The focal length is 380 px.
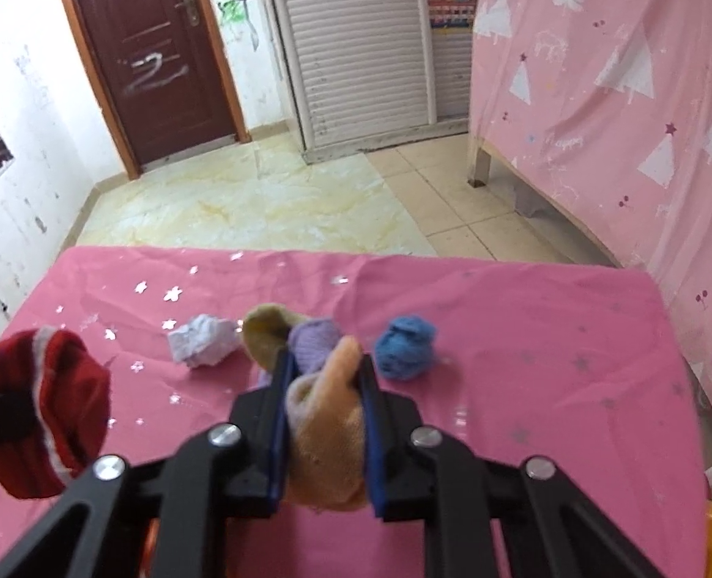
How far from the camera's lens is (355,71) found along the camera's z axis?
1.687m

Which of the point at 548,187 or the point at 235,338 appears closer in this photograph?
the point at 235,338

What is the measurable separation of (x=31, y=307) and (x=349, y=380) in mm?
374

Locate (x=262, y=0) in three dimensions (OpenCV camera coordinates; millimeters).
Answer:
(-415, -1380, 1371)

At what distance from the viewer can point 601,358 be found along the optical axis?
0.194 m

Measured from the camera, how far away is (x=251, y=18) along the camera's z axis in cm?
175.8

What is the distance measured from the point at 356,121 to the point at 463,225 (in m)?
0.875

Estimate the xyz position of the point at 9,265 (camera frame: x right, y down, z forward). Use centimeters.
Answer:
(-154.8, -9.2, 115.2)

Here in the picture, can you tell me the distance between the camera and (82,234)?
1.844 m

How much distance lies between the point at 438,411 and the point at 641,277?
19.6 centimetres

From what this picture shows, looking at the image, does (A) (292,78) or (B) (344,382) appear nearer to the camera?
(B) (344,382)

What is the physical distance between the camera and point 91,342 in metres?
0.243

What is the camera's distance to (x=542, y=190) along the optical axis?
1177mm

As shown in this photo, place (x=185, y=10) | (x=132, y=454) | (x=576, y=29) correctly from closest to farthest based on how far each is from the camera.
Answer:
(x=132, y=454), (x=576, y=29), (x=185, y=10)

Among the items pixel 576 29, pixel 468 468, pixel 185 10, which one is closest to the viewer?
pixel 468 468

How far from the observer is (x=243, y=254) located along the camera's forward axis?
0.965 ft

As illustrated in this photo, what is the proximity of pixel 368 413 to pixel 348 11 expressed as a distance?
1.919 m

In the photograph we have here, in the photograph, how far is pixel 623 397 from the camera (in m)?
0.173

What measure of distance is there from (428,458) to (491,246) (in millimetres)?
1408

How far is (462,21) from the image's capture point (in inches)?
63.90

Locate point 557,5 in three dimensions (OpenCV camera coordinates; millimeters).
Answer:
(665, -877, 802)

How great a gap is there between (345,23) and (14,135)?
6.010 feet

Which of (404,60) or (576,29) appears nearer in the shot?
(576,29)
